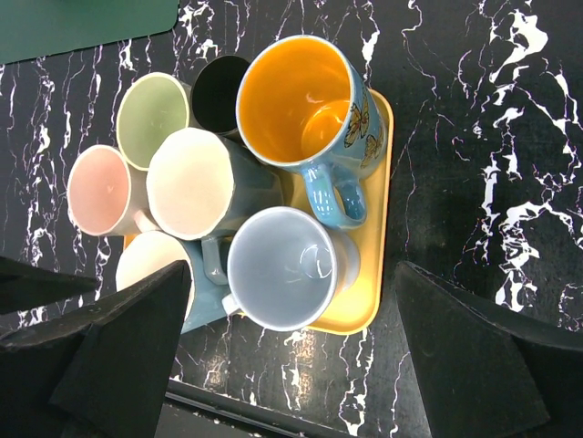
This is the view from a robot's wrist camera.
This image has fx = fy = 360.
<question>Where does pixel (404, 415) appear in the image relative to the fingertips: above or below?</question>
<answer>Below.</answer>
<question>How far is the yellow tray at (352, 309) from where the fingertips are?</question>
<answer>About 190 mm.</answer>
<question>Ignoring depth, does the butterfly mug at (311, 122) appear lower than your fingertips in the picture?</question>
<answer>No.</answer>
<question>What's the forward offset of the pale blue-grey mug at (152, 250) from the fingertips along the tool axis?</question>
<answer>About 83 mm.</answer>
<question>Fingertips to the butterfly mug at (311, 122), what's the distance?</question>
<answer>About 218 mm.</answer>
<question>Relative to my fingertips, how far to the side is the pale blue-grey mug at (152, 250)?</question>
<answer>110 mm left.</answer>
